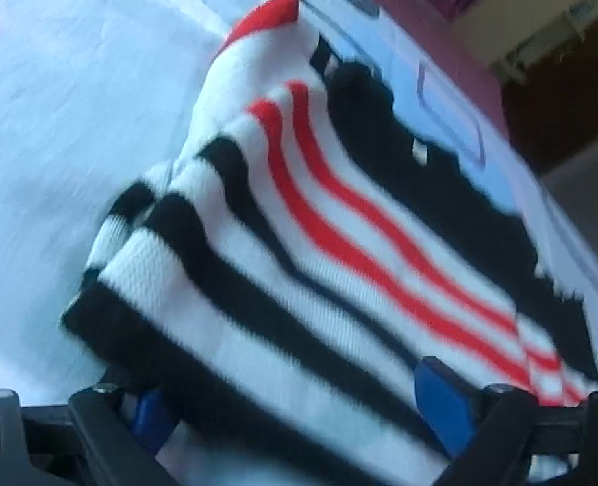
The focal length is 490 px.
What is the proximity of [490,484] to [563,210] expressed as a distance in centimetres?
359.1

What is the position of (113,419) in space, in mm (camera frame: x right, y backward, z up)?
(-35, -83, -33)

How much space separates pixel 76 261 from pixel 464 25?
2677 millimetres

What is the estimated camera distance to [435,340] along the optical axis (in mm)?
212

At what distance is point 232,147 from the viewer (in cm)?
16.5

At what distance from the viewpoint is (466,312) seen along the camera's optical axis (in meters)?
0.244

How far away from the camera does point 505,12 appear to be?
2230 millimetres

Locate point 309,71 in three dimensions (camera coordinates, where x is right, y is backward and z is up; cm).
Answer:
(0.6, -26.3, 9.8)

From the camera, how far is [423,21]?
1657mm

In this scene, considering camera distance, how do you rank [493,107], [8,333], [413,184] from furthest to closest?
[493,107] > [413,184] > [8,333]

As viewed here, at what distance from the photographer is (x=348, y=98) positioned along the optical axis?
0.273 meters

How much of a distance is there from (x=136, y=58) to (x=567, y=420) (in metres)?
0.207

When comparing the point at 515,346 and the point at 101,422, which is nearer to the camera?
the point at 101,422

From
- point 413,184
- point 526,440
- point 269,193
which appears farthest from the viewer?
point 413,184

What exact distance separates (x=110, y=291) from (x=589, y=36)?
3385 millimetres

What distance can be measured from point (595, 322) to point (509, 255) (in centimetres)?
26.8

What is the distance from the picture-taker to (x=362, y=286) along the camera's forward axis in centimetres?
19.7

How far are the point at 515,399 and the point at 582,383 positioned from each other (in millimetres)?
321

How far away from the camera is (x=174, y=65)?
0.693 ft

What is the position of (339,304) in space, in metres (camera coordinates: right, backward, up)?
(0.015, -0.181, -0.023)

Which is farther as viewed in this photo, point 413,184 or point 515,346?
point 413,184

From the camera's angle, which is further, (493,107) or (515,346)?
(493,107)

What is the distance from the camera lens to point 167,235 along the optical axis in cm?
13.3
